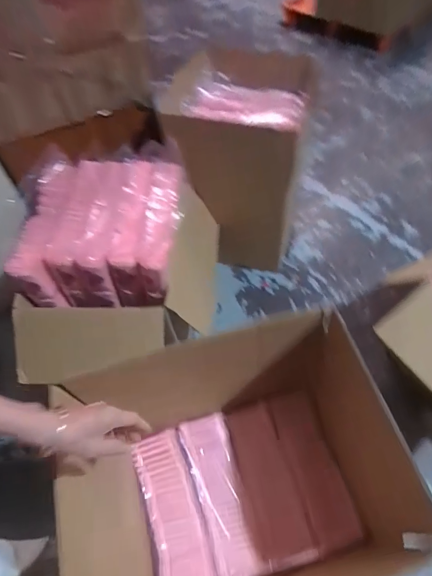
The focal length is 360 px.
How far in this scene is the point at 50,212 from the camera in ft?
3.544

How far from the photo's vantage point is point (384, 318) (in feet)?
2.957

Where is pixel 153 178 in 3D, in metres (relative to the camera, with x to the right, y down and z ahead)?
(-0.173, -0.304, 1.077)

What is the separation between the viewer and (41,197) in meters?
1.042

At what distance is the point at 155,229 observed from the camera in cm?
95.8

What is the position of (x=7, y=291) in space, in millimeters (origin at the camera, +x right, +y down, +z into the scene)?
(-692, 21, 1263)

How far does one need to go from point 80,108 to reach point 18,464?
1081 mm

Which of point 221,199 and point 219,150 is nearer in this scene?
point 219,150

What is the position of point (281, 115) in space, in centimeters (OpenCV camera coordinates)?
(22.8, -57.5, 126.9)

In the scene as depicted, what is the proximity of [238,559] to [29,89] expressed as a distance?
1.304m

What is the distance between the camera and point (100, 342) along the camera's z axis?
959mm

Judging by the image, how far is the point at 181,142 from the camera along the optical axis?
117.5 cm

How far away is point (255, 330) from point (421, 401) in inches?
26.42

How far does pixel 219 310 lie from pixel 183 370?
2.183 feet

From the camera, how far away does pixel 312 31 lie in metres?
2.439

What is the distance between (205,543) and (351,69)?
105.17 inches

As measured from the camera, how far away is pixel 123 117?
1236 mm

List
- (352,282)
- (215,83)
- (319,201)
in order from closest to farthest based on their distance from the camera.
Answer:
(215,83) < (352,282) < (319,201)

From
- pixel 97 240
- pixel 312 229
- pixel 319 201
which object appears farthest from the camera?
pixel 319 201

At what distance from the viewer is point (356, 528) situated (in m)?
0.725

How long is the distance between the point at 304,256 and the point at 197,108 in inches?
26.63

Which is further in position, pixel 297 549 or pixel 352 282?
pixel 352 282

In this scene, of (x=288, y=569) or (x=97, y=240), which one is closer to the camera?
(x=288, y=569)
